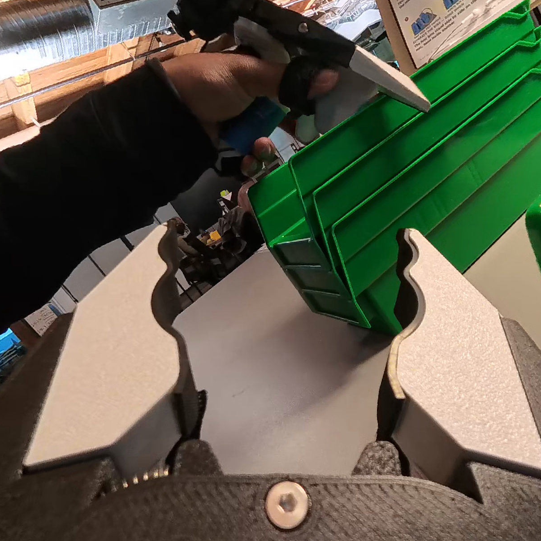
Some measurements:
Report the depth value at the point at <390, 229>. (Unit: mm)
250 millimeters
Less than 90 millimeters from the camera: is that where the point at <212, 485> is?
yes
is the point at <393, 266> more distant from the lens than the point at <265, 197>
no
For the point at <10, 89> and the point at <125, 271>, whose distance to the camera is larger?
the point at <10, 89>
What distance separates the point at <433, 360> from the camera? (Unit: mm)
77 millimeters
